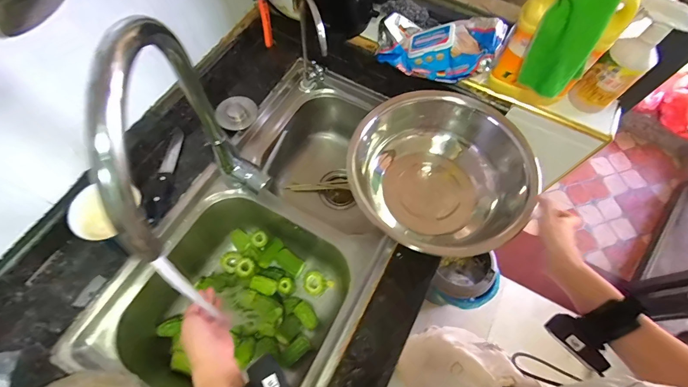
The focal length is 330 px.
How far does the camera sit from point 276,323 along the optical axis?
2.254ft

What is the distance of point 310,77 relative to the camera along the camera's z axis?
0.750m

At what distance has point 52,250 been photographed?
55.2 cm

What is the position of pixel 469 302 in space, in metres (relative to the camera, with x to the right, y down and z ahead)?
(0.415, 0.359, 1.098)

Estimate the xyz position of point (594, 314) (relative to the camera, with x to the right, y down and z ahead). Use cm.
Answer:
(30.7, 14.8, 40.5)

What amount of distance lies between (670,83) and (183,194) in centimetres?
239.6

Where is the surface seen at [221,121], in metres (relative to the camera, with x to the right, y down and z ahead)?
(-0.251, -0.148, 0.688)

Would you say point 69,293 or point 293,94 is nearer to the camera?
point 69,293

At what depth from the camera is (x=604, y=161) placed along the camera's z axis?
5.810ft

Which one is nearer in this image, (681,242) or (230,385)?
(230,385)

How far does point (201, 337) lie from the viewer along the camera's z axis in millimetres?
420

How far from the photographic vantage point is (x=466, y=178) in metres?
0.678

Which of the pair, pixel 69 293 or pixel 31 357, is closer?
pixel 31 357

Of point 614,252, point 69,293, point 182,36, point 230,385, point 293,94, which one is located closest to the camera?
point 230,385

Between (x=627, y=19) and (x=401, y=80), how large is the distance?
39.7 centimetres

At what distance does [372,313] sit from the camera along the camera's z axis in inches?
21.86

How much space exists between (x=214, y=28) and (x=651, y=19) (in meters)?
0.795

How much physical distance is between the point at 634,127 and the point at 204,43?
7.239 feet

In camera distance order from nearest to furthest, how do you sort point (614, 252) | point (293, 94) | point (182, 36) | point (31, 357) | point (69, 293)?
point (31, 357)
point (69, 293)
point (182, 36)
point (293, 94)
point (614, 252)

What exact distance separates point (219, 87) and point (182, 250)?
358 millimetres

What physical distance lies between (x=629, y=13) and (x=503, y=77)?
0.195m

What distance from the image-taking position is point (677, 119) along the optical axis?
1.754m

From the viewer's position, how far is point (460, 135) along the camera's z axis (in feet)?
2.136
